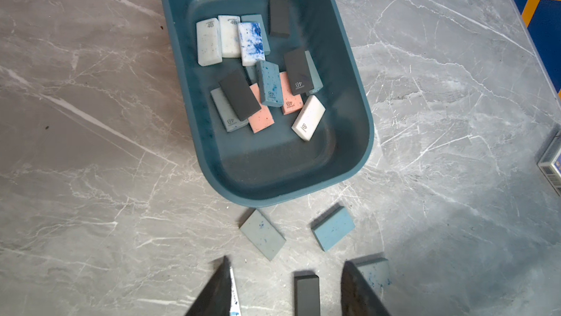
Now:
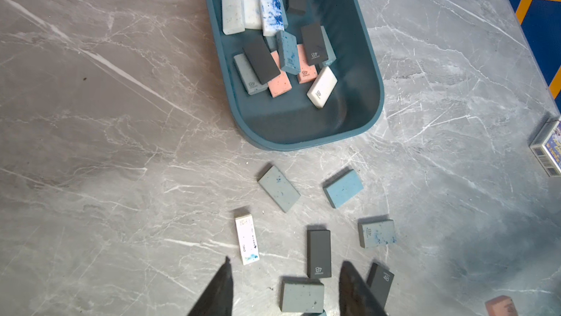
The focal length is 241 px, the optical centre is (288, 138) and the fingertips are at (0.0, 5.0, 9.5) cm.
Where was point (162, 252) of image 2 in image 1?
[135, 314]
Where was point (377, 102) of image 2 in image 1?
[366, 137]
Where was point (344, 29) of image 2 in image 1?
[330, 53]
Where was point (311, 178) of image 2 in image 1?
[298, 219]
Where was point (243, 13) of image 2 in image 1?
[219, 42]
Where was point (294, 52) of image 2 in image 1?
[276, 83]
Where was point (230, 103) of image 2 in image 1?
[198, 152]
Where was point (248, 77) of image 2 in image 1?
[227, 113]
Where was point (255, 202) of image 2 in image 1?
[237, 251]
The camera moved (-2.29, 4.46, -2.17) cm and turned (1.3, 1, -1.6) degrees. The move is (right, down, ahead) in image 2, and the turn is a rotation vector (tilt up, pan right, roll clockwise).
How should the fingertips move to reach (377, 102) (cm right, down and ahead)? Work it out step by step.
Same point in image 1: (366, 137)
Lens distortion: small
Without the rotation = (366, 137) rotated by (-1.3, -1, 1.6) degrees = (361, 145)
Shift in y = 145 - 102 = 43 px
Pixels from centre = 145 - 138 = 7 px
Depth = (focal length * move down - pixels from centre * move ahead) / shift = (241 * 4.46 - 7 * (-2.17)) / 43 = (1074.86 - (-15.19)) / 43 = 1090.05 / 43 = 25.3 cm
Right of the camera: about 9.3 cm
Down from the camera: about -3.6 cm
Offset = (right, down, depth) - fingertips = (9.3, -3.6, 25.3) - (0.0, 5.0, 9.5) = (9.3, -8.6, 15.8) cm
Is that point where the fingertips would close? no
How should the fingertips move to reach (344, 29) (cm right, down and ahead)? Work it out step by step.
Same point in image 1: (330, 53)
Lens distortion: small
Without the rotation = (330, 53) rotated by (-1.3, -1, 1.6) degrees = (328, 60)
Shift in y = 60 - 29 = 31 px
Pixels from centre = 60 - 138 = -78 px
Depth = (focal length * move down - pixels from centre * move ahead) / shift = (241 * 4.46 - (-78) * (-2.17)) / 31 = (1074.86 - 169.26) / 31 = 905.6 / 31 = 29.2 cm
Right of the camera: about 6.8 cm
Down from the camera: about -12.3 cm
Offset = (right, down, depth) - fingertips = (6.8, -12.3, 29.2) - (0.0, 5.0, 9.5) = (6.8, -17.3, 19.7) cm
Is that point where the fingertips would close? no
